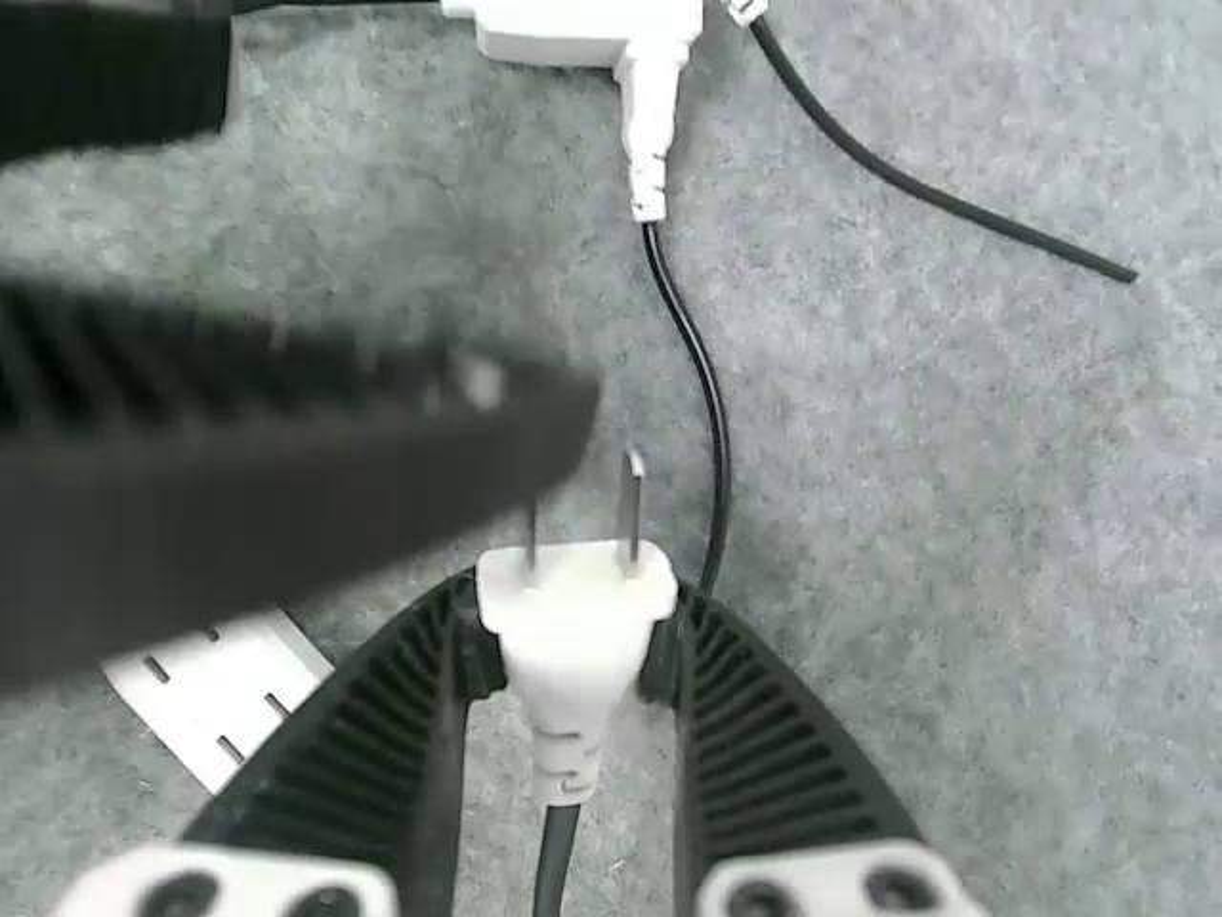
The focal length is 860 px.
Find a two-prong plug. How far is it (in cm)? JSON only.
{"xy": [575, 610], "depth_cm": 10.6}
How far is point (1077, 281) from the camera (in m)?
0.24
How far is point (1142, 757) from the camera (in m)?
0.24
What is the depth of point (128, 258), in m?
0.19
